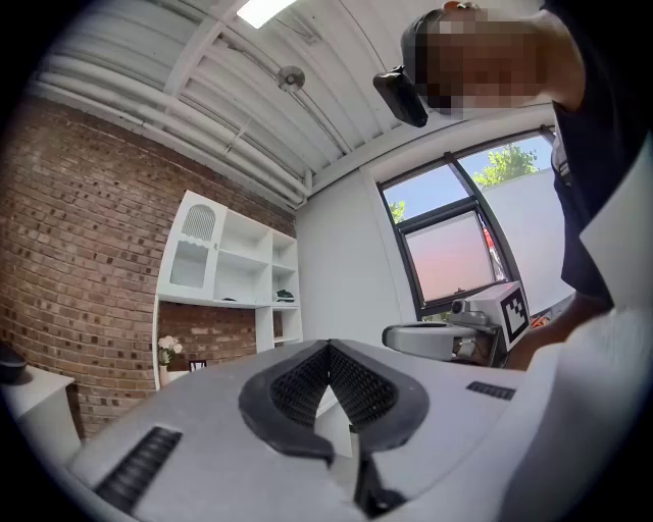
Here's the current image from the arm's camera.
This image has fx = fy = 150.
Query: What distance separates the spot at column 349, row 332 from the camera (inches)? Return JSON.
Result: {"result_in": 49.6}
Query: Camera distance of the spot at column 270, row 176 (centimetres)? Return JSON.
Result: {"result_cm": 151.0}
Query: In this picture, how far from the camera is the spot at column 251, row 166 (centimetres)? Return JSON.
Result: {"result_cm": 131.6}
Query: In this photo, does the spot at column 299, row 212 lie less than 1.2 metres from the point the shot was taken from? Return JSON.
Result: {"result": false}
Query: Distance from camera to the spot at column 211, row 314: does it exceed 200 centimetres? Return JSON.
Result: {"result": false}
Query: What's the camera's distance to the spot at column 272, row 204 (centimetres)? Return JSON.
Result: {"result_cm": 189.9}
